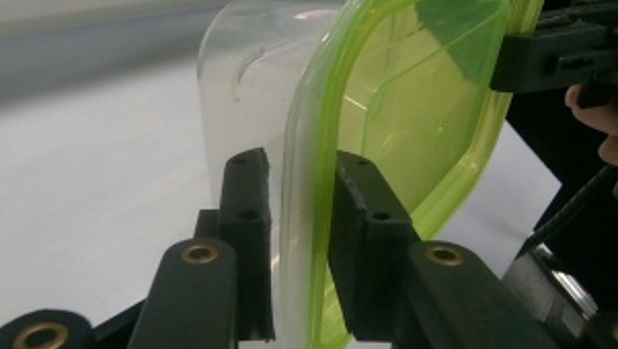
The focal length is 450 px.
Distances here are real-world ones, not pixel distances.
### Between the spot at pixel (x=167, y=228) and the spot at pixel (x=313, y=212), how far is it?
Measured in 3D, the distance from the spot at pixel (x=313, y=212) to the spot at pixel (x=167, y=228) is 0.159 m.

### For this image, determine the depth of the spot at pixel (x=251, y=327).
In this image, the depth of the spot at pixel (x=251, y=327) is roughly 0.080 m.

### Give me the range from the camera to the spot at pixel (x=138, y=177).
The distance from the camera to the spot at pixel (x=138, y=177) comes out to 0.242 m.

